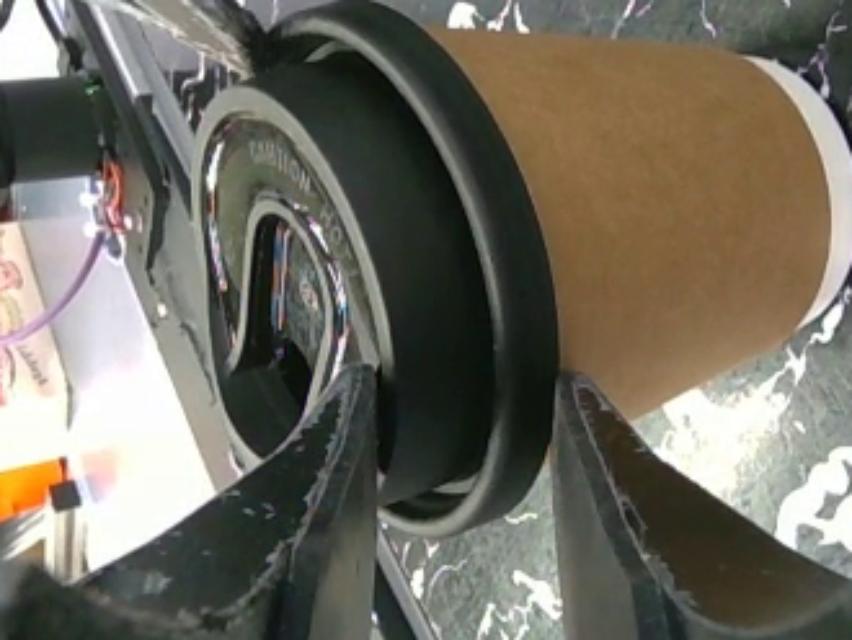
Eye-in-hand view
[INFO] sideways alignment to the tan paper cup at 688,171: Right: 1.4 inches
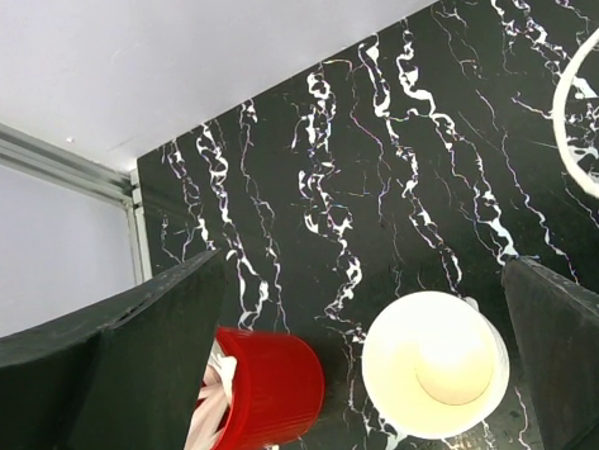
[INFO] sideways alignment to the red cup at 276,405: Left: 3.0 inches
